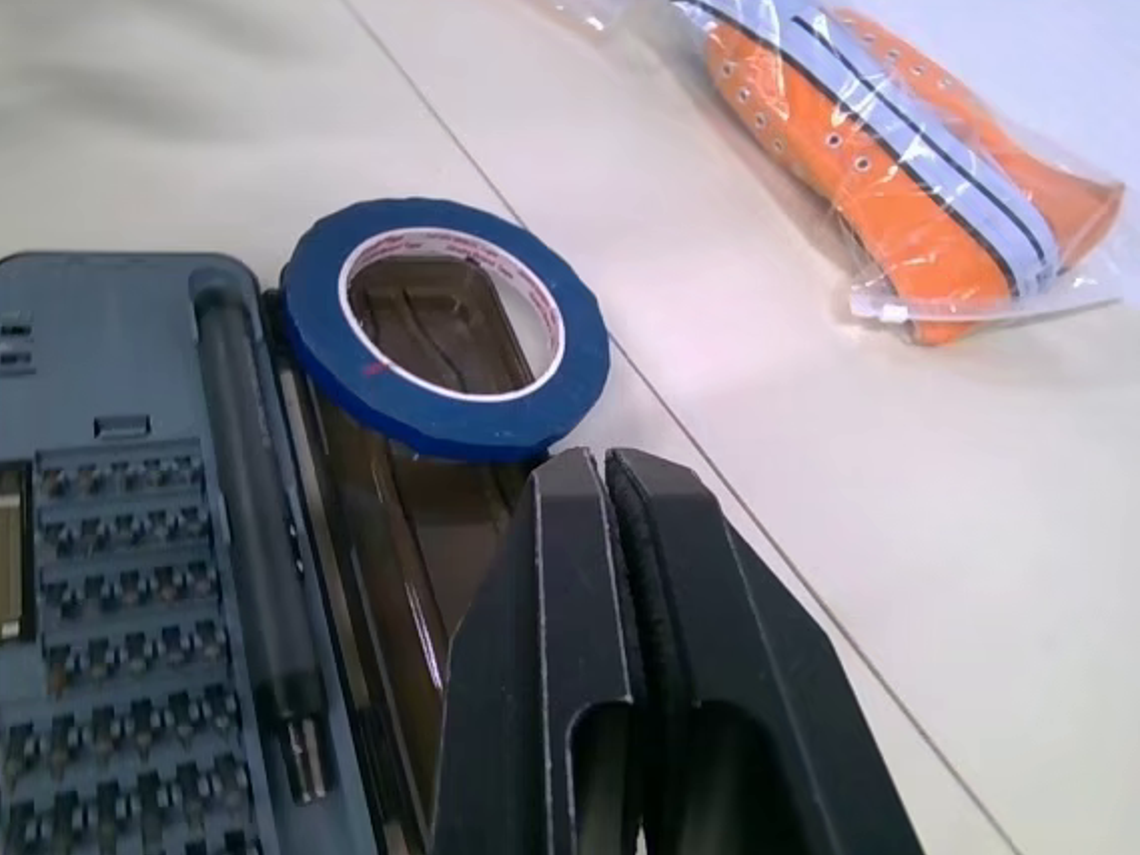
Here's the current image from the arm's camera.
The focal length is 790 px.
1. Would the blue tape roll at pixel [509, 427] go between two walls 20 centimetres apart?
Yes
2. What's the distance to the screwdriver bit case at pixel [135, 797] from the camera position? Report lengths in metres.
0.165
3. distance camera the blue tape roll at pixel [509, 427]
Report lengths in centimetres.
25.0
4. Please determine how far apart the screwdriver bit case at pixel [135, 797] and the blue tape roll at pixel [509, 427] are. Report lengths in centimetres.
14.2
